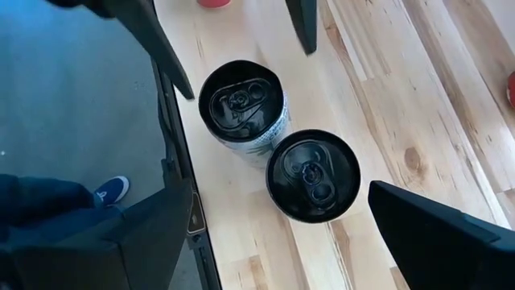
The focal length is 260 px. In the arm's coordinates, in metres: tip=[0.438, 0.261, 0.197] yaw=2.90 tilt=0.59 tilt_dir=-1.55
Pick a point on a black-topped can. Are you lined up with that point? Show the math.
Black-topped can: pixel (314, 176)
Going straight down, the gripper lands at: (293, 192)
Gap right in the image ≈ 0.011 m
Gap up in the image ≈ 0.009 m
Image right, in the arm's axes = (cos(yaw), sin(yaw)) = (cos(2.90), sin(2.90)) = (-0.971, 0.239)
Image up, in the arm's axes = (-sin(yaw), cos(yaw)) = (-0.239, -0.971)
Move = gap right × image right + gap up × image up = 0.011 × (-0.971, 0.239) + 0.009 × (-0.239, -0.971) = (-0.013, -0.006) m
Target = tip + move = (0.438, 0.261) + (-0.013, -0.006) = (0.425, 0.255) m
Length of the move = √((-0.013)² + (-0.006)²) = 0.014 m
Lined up (within 0.02 m)? 0.014 < 0.02, so yes
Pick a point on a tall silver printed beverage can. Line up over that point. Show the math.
Tall silver printed beverage can: pixel (242, 99)
Going straight down, the gripper lands at: (293, 192)
Gap right in the image ≈ -0.031 m
Gap up in the image ≈ 0.057 m
Image right, in the arm's axes = (cos(yaw), sin(yaw)) = (cos(2.90), sin(2.90)) = (-0.971, 0.239)
Image up, in the arm's axes = (-sin(yaw), cos(yaw)) = (-0.239, -0.971)
Move = gap right × image right + gap up × image up = -0.031 × (-0.971, 0.239) + 0.057 × (-0.239, -0.971) = (0.016, -0.063) m
Target = tip + move = (0.438, 0.261) + (0.016, -0.063) = (0.454, 0.198) m
Length of the move = √(0.016² + (-0.063)²) = 0.065 m
Lined up to begin with (within 0.02 m)? 0.065 ≥ 0.02, so no
